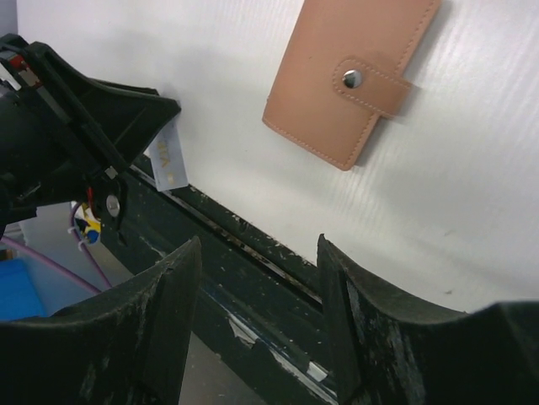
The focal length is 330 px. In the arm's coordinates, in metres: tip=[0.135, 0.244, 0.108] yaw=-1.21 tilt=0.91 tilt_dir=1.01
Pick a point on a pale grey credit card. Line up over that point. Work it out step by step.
Pale grey credit card: pixel (165, 148)
Going straight down, the gripper lands at: (351, 211)
Offset right in the picture ≈ -0.199 m
Offset up in the picture ≈ 0.042 m
Picture right, in the arm's axes = (cos(yaw), sin(yaw)) = (cos(-1.21), sin(-1.21)) = (0.353, -0.936)
Picture up, in the arm's axes = (-sin(yaw), cos(yaw)) = (0.936, 0.353)
Move = offset right × picture right + offset up × picture up = -0.199 × (0.353, -0.936) + 0.042 × (0.936, 0.353) = (-0.031, 0.201) m
Goal = tip + move = (0.135, 0.244) + (-0.031, 0.201) = (0.104, 0.445) m
Length of the move = √((-0.031)² + 0.201²) = 0.203 m
Lined up before moving (within 0.02 m)? 0.203 ≥ 0.02, so no
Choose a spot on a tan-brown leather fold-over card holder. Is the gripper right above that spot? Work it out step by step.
Tan-brown leather fold-over card holder: pixel (339, 82)
Going straight down, the gripper lands at: (351, 211)
Offset right in the picture ≈ 0.005 m, ignoring height (the point only appears left of the landing spot because of the viewpoint)
Offset up in the picture ≈ 0.079 m
Picture right, in the arm's axes = (cos(yaw), sin(yaw)) = (cos(-1.21), sin(-1.21)) = (0.353, -0.936)
Picture up, in the arm's axes = (-sin(yaw), cos(yaw)) = (0.936, 0.353)
Move = offset right × picture right + offset up × picture up = 0.005 × (0.353, -0.936) + 0.079 × (0.936, 0.353) = (0.076, 0.023) m
Goal = tip + move = (0.135, 0.244) + (0.076, 0.023) = (0.211, 0.267) m
Length of the move = √(0.076² + 0.023²) = 0.079 m
Lined up (within 0.02 m)? 0.079 ≥ 0.02, so no
